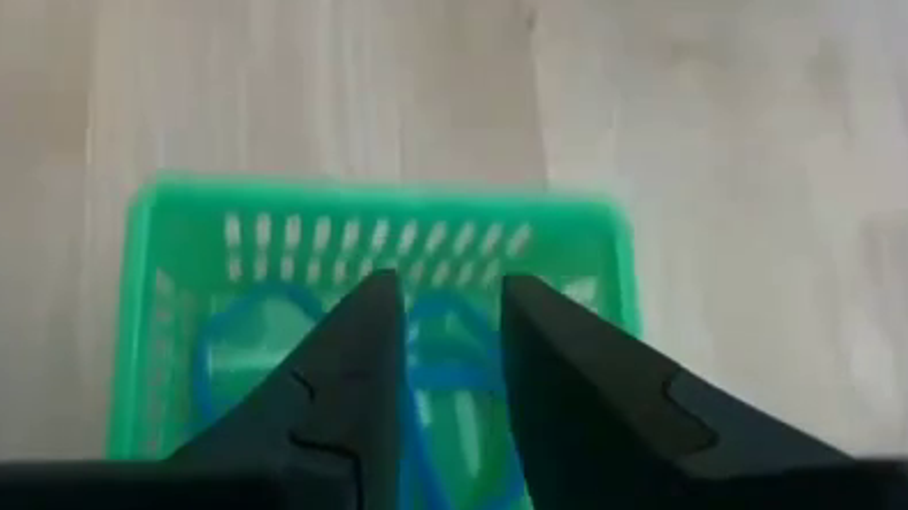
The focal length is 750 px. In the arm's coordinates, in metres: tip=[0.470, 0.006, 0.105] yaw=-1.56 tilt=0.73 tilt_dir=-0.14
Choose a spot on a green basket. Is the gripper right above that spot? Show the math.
Green basket: at (226, 235)
Going straight down, the gripper lands at: (367, 376)
Gap right in the picture ≈ -0.039 m
Gap up in the picture ≈ 0.027 m
Picture right, in the arm's axes = (cos(yaw), sin(yaw)) = (cos(-1.56), sin(-1.56)) = (0.011, -1.000)
Picture up, in the arm's axes = (-sin(yaw), cos(yaw)) = (1.000, 0.011)
Move = gap right * picture right + gap up * picture up = -0.039 * (0.011, -1.000) + 0.027 * (1.000, 0.011) = (0.027, 0.039) m
Goal = tip + move = (0.470, 0.006) + (0.027, 0.039) = (0.497, 0.045) m
Length of the move = sqrt(0.027^2 + 0.039^2) = 0.047 m
Lined up (within 0.02 m)? 0.047 >= 0.02, so no
